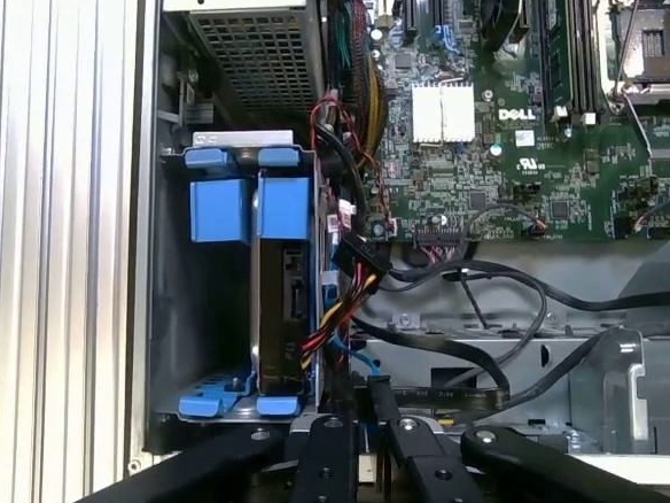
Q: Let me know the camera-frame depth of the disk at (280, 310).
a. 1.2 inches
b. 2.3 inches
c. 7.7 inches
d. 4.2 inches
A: c
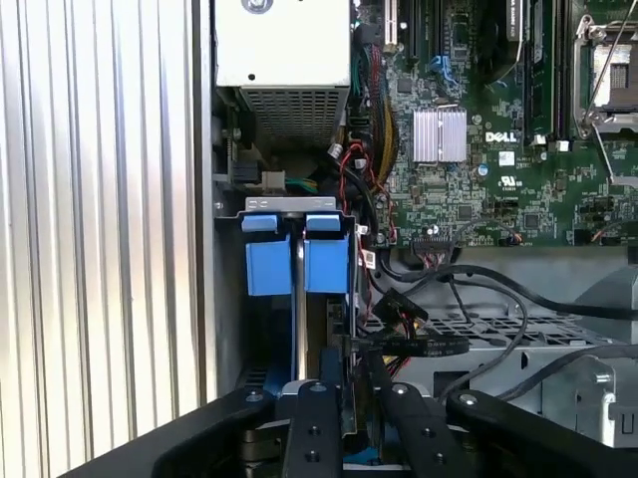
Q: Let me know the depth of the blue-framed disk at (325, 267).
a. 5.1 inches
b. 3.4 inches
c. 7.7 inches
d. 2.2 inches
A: c
